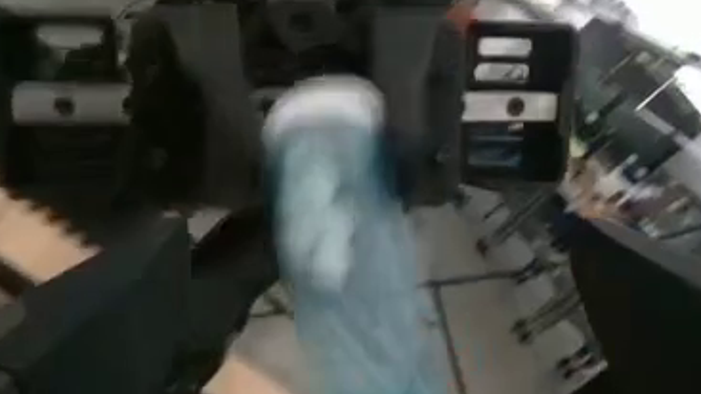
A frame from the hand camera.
### Looking down the gripper's axis, how far ahead of the tips is the medicine bottle at (x=344, y=276)?
A. 2 cm
B. 1 cm
B. 1 cm

